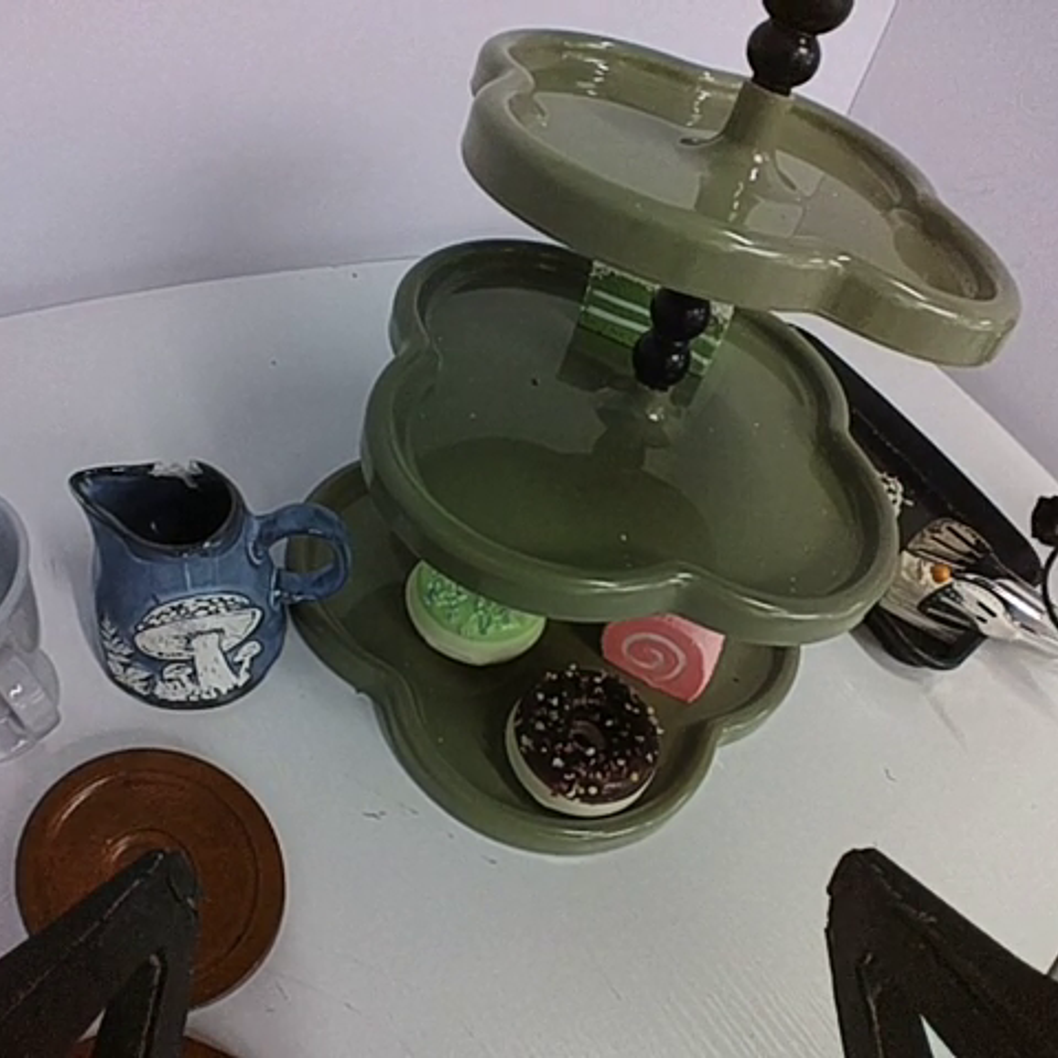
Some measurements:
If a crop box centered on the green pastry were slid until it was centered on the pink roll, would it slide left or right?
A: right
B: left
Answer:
A
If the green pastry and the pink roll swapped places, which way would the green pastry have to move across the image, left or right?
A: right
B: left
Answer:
A
